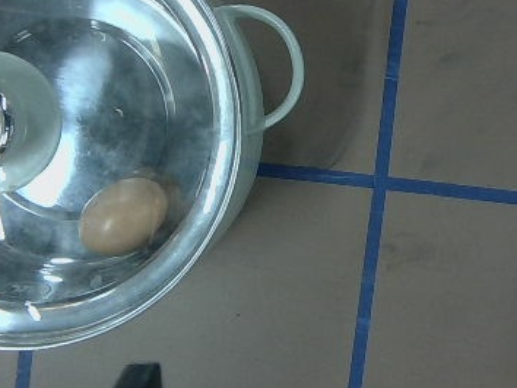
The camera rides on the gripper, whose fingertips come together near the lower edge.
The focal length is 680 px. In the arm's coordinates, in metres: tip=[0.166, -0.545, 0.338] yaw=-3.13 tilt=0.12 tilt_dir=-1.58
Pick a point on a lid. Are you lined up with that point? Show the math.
Lid: pixel (41, 126)
Going straight down, the gripper lands at: (330, 216)
Gap right in the image: about -0.141 m
Gap up in the image: about 0.064 m
Image right, in the arm's axes = (cos(yaw), sin(yaw)) = (cos(-3.13), sin(-3.13)) = (-1.000, -0.012)
Image up, in the arm's axes = (-sin(yaw), cos(yaw)) = (0.012, -1.000)
Move = gap right * image right + gap up * image up = -0.141 * (-1.000, -0.012) + 0.064 * (0.012, -1.000) = (0.142, -0.062) m
New position = tip + move = (0.166, -0.545) + (0.142, -0.062) = (0.308, -0.607) m
Length of the move = sqrt(0.142^2 + (-0.062)^2) = 0.155 m
Lined up (within 0.02 m)? 0.155 >= 0.02, so no
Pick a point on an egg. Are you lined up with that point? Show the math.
Egg: pixel (123, 216)
Going straight down, the gripper lands at: (330, 216)
Gap right in the image: about -0.127 m
Gap up in the image: about 0.011 m
Image right, in the arm's axes = (cos(yaw), sin(yaw)) = (cos(-3.13), sin(-3.13)) = (-1.000, -0.012)
Image up, in the arm's axes = (-sin(yaw), cos(yaw)) = (0.012, -1.000)
Move = gap right * image right + gap up * image up = -0.127 * (-1.000, -0.012) + 0.011 * (0.012, -1.000) = (0.127, -0.009) m
New position = tip + move = (0.166, -0.545) + (0.127, -0.009) = (0.293, -0.554) m
Length of the move = sqrt(0.127^2 + (-0.009)^2) = 0.127 m
Lined up (within 0.02 m)? 0.127 >= 0.02, so no
